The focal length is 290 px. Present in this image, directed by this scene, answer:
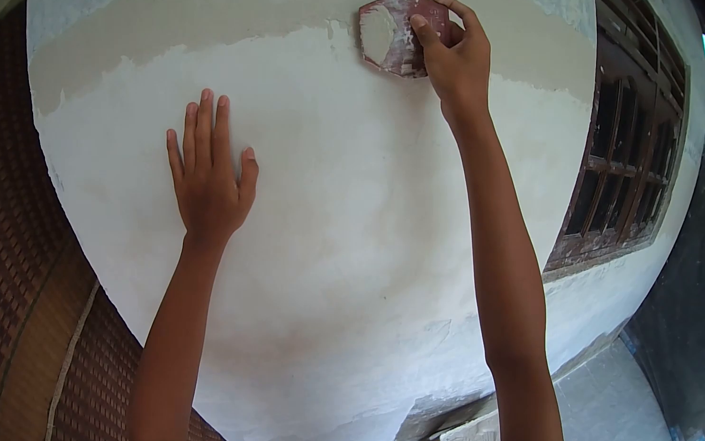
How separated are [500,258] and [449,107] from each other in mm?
149

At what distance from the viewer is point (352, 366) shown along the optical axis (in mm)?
600

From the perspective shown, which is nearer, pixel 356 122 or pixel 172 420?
pixel 172 420

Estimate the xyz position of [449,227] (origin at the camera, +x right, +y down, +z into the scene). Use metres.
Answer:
(0.156, 0.009, 0.446)

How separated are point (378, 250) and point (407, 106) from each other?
0.214 meters

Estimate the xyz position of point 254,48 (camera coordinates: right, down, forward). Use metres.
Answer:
(-0.098, -0.187, 0.259)

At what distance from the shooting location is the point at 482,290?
28.0 cm

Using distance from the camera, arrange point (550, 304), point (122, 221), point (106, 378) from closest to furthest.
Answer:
point (122, 221) < point (106, 378) < point (550, 304)

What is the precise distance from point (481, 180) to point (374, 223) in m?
0.185

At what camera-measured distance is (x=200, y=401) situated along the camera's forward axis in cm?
58.8

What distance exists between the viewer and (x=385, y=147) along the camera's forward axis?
0.358 m

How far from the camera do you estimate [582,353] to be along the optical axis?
4.358ft

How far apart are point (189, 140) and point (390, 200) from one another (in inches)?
10.51

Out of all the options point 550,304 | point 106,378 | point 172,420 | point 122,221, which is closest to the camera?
point 172,420

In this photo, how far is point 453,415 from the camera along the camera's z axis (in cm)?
107.2

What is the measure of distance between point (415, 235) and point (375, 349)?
29.2cm

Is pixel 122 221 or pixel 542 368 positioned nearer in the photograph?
pixel 542 368

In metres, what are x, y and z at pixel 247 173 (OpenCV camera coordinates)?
(-0.117, -0.055, 0.310)

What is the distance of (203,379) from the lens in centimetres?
53.0

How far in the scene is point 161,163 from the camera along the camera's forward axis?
0.923 ft

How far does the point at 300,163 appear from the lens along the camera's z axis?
13.50 inches

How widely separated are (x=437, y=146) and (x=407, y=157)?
0.147 ft
